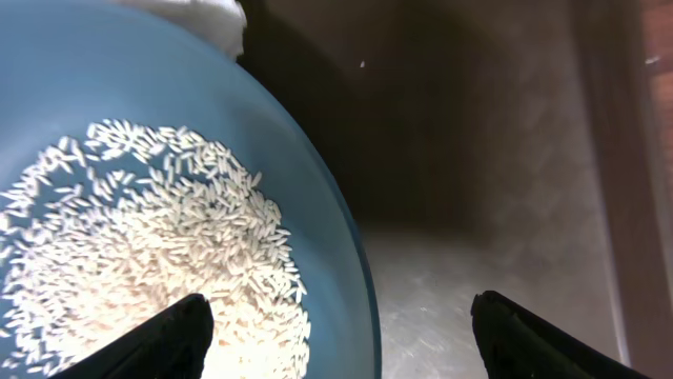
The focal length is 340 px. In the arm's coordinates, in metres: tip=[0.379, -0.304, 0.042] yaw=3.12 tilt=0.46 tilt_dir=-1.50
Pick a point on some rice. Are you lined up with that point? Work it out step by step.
Rice: pixel (110, 257)
Spot straight below the gripper: (339, 281)
Offset right in the image: about -0.096 m
Offset up in the image: about 0.005 m
Image right, in the arm's axes = (cos(yaw), sin(yaw)) = (cos(3.12), sin(3.12)) = (-1.000, 0.022)
Image up, in the arm's axes = (-sin(yaw), cos(yaw)) = (-0.022, -1.000)
Move = offset right * image right + offset up * image up = -0.096 * (-1.000, 0.022) + 0.005 * (-0.022, -1.000) = (0.096, -0.007) m
Goal = tip + move = (0.379, -0.304) + (0.096, -0.007) = (0.475, -0.311) m
Distance to move = sqrt(0.096^2 + (-0.007)^2) = 0.096 m
Lined up (within 0.02 m)? 0.096 >= 0.02, so no
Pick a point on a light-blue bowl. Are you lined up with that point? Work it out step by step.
Light-blue bowl: pixel (99, 62)
Spot straight below the gripper: (339, 281)
Offset right in the image: about -0.089 m
Offset up in the image: about 0.079 m
Image right, in the arm's axes = (cos(yaw), sin(yaw)) = (cos(3.12), sin(3.12)) = (-1.000, 0.022)
Image up, in the arm's axes = (-sin(yaw), cos(yaw)) = (-0.022, -1.000)
Move = offset right * image right + offset up * image up = -0.089 * (-1.000, 0.022) + 0.079 * (-0.022, -1.000) = (0.087, -0.081) m
Goal = tip + move = (0.379, -0.304) + (0.087, -0.081) = (0.466, -0.385) m
Distance to move = sqrt(0.087^2 + (-0.081)^2) = 0.119 m
Lined up (within 0.02 m)? 0.119 >= 0.02, so no
